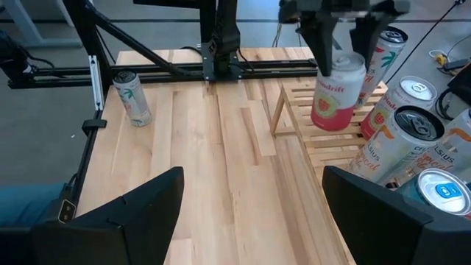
**teleop check: sideways distance from claw to the blue-topped can near column 436, row 188? Use a full sentence.**
The TCP must translate sideways to align with the blue-topped can near column 436, row 188, by 20.5 cm right.

**So is the red-and-white can near column 414, row 93 left of the fingers, or right of them? Use a full sentence.**
Horizontally, the red-and-white can near column 414, row 93 is offset from the gripper to the right.

**What's the remaining forward stroke to the blue-topped can near column 436, row 188? Use a full sentence.**
For the fingertips to be even with the blue-topped can near column 436, row 188, the arm must advance 11.9 cm.

**How far must you still advance to be level with the red-and-white can near column 414, row 93? Use a full sentence.**
The approach depth from the fingertips to the red-and-white can near column 414, row 93 is about 26.8 cm.

**Up or down in my own frame, to aim at the blue-topped can near column 436, row 188? Use a full sentence.**
In the gripper's camera frame, the direction toward the blue-topped can near column 436, row 188 is down.

